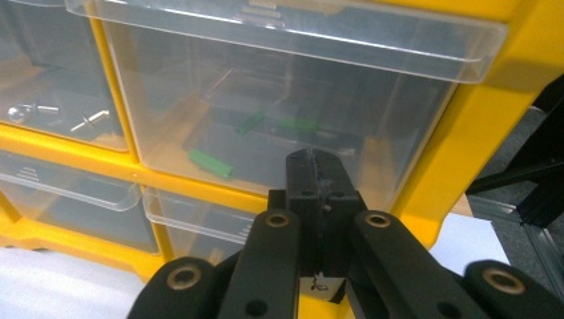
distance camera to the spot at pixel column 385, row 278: 57 millimeters
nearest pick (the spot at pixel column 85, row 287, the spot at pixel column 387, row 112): the spot at pixel column 387, row 112
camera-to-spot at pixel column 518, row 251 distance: 1051 millimeters
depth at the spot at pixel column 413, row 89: 91 millimeters
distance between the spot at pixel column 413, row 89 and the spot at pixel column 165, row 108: 91 millimeters
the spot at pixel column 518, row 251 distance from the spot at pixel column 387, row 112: 1314 millimeters
